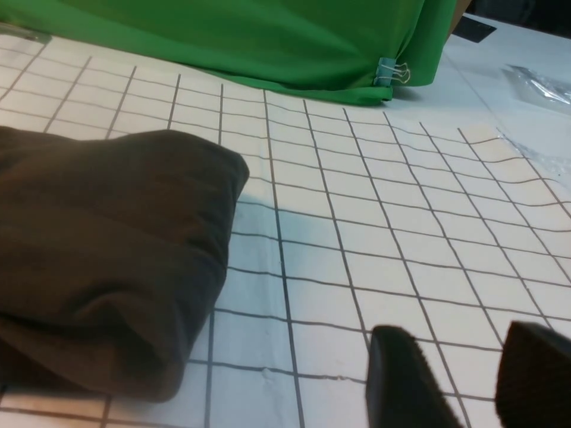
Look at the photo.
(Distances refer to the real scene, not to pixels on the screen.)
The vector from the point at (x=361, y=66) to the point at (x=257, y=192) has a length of 11 inches.
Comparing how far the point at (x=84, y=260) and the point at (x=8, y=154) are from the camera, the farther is the point at (x=8, y=154).
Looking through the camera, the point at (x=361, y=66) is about 26 inches away.
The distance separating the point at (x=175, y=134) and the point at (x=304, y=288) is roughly 5 inches.
